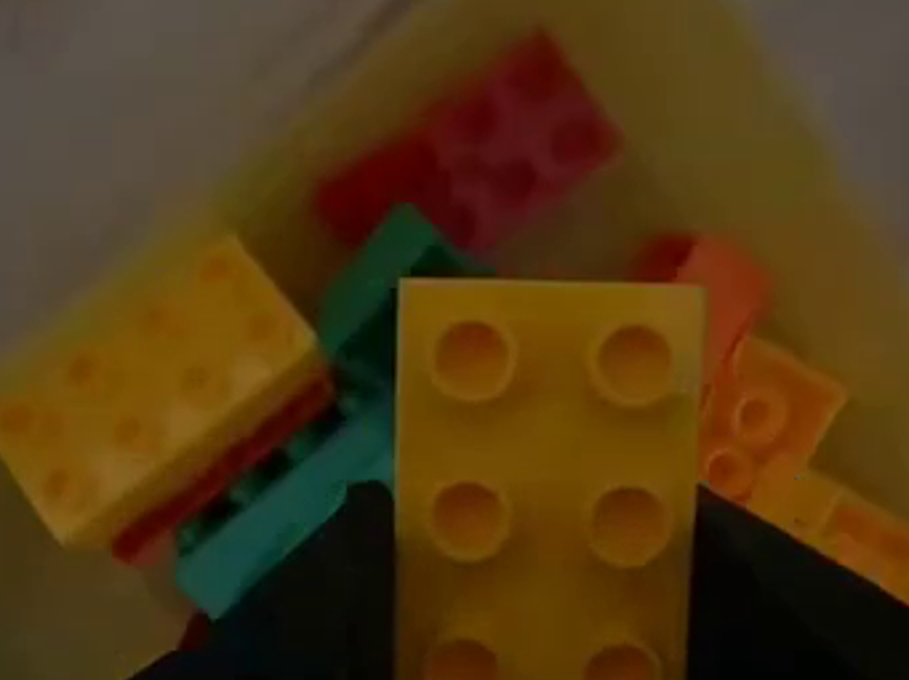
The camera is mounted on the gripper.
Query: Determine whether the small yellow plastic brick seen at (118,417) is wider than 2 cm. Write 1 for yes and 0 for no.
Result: 1
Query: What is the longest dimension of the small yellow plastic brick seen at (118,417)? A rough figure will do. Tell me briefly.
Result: Maybe 6 cm.
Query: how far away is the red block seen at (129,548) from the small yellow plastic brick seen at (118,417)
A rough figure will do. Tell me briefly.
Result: Somewhere around 3 cm.
